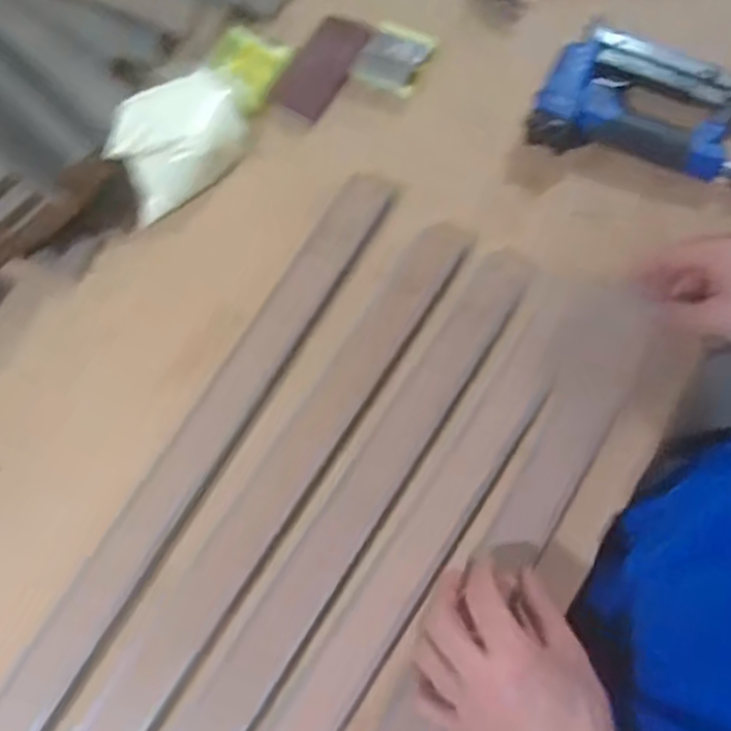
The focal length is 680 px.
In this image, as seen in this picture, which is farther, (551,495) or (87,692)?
(87,692)

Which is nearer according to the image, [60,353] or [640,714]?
[640,714]

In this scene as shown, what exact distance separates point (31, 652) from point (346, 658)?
240 millimetres

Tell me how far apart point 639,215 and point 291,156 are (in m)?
0.323

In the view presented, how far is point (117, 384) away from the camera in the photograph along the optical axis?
24.09 inches

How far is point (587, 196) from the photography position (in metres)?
0.583

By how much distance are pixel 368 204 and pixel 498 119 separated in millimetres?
159

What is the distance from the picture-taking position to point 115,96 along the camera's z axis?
61.5 cm

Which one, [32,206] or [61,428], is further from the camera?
[61,428]

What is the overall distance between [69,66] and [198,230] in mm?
207

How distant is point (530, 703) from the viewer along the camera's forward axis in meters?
0.420

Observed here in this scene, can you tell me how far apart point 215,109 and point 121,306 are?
0.194 meters

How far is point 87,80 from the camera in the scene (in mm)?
624

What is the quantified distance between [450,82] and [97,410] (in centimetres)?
43.2

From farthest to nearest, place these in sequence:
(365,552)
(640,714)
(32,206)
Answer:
(365,552)
(32,206)
(640,714)

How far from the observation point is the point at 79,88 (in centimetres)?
62.0

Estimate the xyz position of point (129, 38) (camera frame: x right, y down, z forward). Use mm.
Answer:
(-223, -312, 640)

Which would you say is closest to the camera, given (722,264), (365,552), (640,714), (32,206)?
(640,714)

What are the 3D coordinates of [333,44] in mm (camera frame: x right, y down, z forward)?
(-31, -310, 632)

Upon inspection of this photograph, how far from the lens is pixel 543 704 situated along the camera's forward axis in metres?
0.417

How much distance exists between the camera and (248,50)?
0.656 m

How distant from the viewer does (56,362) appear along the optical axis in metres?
0.612

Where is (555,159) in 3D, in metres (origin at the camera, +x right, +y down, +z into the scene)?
(0.175, -0.190, 0.597)
